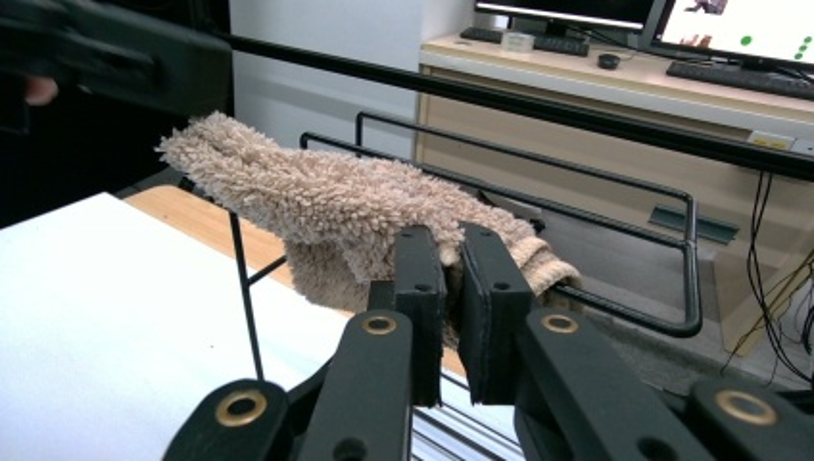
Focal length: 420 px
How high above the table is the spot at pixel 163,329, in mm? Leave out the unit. 0
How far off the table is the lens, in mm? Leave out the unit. 344
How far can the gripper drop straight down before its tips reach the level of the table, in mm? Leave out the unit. 279
